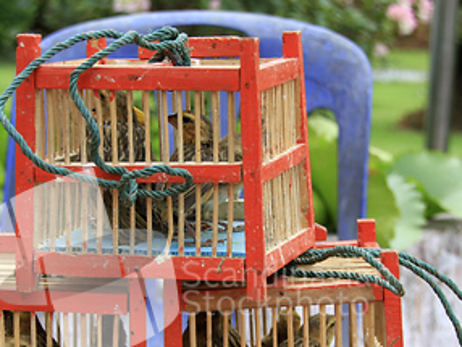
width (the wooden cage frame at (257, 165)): 0.243 m
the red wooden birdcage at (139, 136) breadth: 0.250 m
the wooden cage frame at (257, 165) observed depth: 1.039 m
